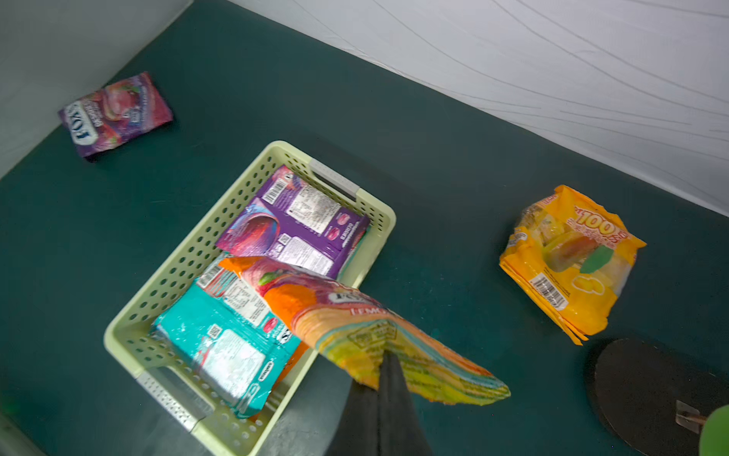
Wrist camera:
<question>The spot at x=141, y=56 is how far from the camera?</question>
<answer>roughly 22.2 inches</answer>
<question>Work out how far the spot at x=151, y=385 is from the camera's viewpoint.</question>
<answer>roughly 11.0 inches</answer>
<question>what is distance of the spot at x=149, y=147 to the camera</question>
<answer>roughly 19.2 inches</answer>
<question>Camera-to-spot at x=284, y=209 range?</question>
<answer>roughly 14.3 inches</answer>
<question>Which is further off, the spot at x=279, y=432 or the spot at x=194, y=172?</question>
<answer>the spot at x=194, y=172</answer>
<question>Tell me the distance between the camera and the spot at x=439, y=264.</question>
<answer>roughly 15.6 inches</answer>
